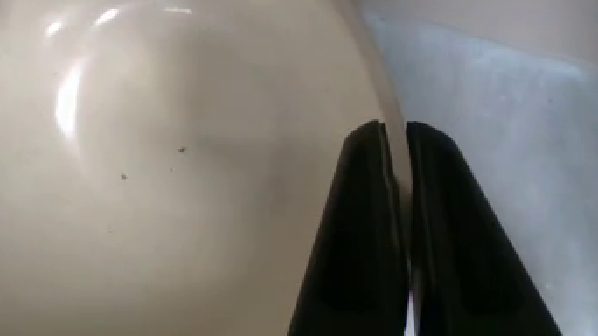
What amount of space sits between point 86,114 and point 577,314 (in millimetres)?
640

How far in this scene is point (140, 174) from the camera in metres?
0.19

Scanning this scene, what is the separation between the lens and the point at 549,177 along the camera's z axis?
2.158 ft

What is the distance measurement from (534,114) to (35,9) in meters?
0.61

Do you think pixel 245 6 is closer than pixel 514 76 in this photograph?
Yes

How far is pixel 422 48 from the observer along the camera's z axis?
689 mm

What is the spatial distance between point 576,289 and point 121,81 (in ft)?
2.07

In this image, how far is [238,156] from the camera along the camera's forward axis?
0.18 m

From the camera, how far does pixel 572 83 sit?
2.152 ft

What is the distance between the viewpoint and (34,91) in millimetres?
177

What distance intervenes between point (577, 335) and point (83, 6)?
668 mm

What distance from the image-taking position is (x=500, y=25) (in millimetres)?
572

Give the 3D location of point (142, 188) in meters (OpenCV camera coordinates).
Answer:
(-0.049, 0.006, 0.187)

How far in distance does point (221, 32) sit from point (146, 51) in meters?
0.03

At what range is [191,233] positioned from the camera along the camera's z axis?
186 millimetres

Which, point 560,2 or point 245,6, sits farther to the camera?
point 560,2

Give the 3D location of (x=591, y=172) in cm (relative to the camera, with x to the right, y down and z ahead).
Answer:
(35.0, 0.6, 64.8)

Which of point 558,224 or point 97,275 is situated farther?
point 558,224

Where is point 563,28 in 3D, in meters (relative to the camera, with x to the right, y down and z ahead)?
(0.273, -0.143, 0.558)

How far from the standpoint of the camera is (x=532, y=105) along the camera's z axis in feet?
2.18

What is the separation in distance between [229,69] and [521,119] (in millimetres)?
577
